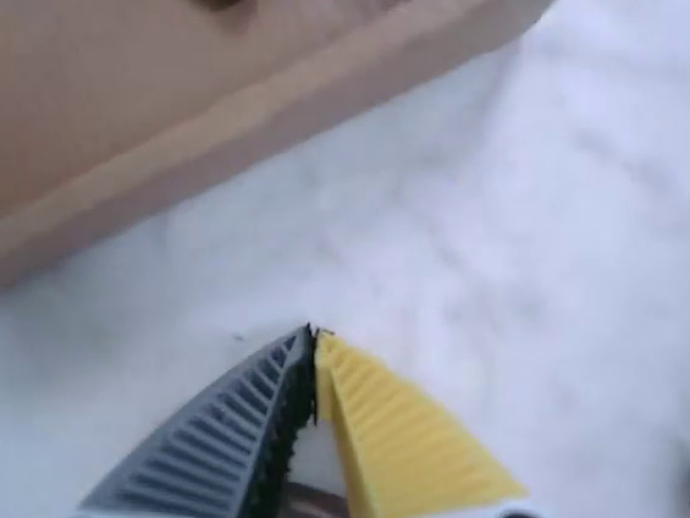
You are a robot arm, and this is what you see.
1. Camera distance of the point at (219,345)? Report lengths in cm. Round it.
14 cm
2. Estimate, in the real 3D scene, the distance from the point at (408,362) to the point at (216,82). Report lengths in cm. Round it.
8 cm
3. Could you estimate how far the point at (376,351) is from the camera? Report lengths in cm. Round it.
14 cm
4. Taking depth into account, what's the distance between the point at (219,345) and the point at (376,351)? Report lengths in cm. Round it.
4 cm
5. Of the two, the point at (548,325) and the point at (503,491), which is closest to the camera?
the point at (503,491)
